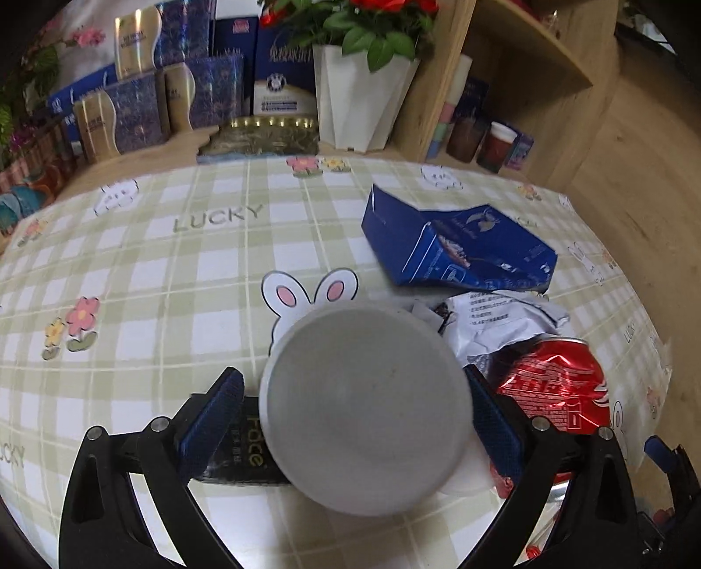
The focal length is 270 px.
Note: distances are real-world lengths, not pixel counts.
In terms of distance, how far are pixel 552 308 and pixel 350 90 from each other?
1.262ft

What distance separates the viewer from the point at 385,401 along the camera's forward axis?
9.7 centimetres

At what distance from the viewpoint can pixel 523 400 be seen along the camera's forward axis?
0.121 metres

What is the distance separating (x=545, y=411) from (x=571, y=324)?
0.634ft

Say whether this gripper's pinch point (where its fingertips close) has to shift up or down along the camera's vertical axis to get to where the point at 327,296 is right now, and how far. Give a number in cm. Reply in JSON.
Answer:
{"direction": "up", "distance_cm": 3.1}

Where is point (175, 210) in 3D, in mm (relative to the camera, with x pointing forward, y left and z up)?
(233, 181, 84)

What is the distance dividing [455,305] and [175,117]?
62.5 cm

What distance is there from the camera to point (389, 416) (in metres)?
0.095

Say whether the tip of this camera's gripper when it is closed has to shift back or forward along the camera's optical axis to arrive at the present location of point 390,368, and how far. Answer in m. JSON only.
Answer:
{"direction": "back", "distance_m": 0.031}

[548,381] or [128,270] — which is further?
[128,270]

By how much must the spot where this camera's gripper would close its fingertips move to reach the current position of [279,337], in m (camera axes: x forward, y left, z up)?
(0.042, 0.045, 0.004)

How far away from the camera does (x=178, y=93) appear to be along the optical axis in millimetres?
354

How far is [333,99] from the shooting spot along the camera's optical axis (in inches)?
13.54

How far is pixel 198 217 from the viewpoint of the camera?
23.0 cm

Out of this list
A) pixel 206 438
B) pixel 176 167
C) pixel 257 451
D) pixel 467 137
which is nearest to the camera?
pixel 206 438

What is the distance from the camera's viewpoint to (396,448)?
0.088 meters

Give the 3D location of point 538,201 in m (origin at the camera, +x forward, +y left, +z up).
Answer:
(0.434, -0.392, 0.185)

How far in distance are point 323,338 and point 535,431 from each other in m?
0.084

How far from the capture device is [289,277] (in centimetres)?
20.5

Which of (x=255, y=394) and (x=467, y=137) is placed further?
(x=467, y=137)

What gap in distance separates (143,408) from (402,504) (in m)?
0.157

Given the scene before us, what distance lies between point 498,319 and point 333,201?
7.96 inches

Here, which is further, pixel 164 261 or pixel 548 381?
pixel 164 261

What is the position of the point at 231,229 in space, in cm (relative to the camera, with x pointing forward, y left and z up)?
(22.7, 10.8, 5.7)

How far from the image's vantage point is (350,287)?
0.685 ft

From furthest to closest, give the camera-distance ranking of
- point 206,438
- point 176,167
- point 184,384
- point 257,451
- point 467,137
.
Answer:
point 467,137
point 176,167
point 184,384
point 257,451
point 206,438

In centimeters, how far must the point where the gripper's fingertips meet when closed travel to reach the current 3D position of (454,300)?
8.2
